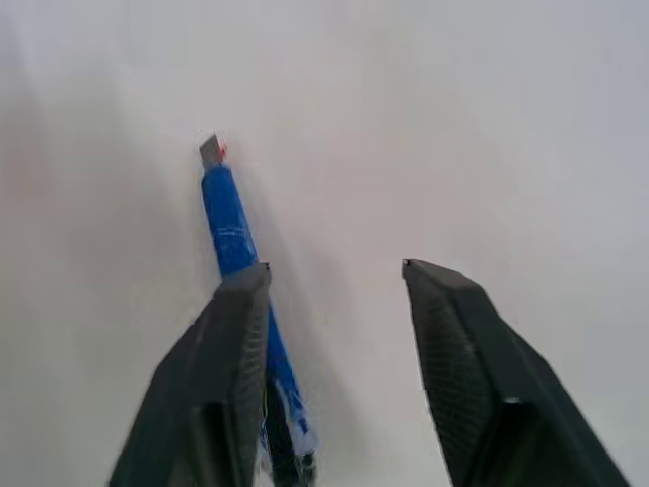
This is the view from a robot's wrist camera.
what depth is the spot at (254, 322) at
Depth: 7.4 cm.
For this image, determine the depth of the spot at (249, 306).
It's roughly 7.4 cm from the lens.
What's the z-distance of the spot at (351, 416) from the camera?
It's about 12.1 cm away.
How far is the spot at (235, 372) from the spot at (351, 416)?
My estimate is 7.1 cm.
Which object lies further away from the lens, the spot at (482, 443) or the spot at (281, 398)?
The spot at (281, 398) is more distant.
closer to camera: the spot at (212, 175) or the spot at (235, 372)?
Looks like the spot at (235, 372).
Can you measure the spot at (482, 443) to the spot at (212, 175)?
I get 12.8 cm.
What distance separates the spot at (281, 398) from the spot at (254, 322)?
Somewhere around 4.9 cm.
